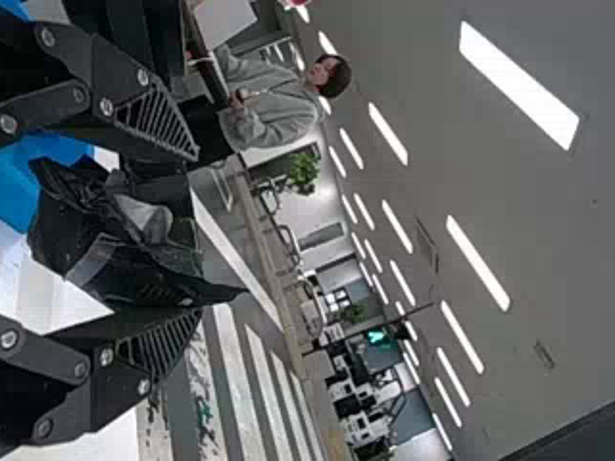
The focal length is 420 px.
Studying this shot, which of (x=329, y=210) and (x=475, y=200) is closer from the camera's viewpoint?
(x=475, y=200)

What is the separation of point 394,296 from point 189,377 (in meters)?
6.43

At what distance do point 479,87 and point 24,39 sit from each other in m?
3.75

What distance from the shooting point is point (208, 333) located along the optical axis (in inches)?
131.68

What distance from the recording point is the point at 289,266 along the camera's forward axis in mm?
8256

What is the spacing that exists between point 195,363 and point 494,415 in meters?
5.34

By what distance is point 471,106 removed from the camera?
3.62m

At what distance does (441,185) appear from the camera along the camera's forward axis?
5011 mm

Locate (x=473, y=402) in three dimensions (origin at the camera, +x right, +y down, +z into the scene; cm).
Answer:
(288.5, 298.7, 703.7)

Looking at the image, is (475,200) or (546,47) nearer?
(546,47)

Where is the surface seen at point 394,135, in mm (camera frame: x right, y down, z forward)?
(1253, -1358, 5876)

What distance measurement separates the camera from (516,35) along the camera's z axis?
106.83 inches

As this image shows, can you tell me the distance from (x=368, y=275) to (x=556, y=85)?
6.86 metres

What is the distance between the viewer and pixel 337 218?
29.753 ft

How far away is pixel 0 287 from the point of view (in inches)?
16.95

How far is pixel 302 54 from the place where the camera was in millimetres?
8420

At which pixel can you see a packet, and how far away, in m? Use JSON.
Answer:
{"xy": [102, 225], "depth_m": 0.252}

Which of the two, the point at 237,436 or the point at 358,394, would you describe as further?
the point at 358,394
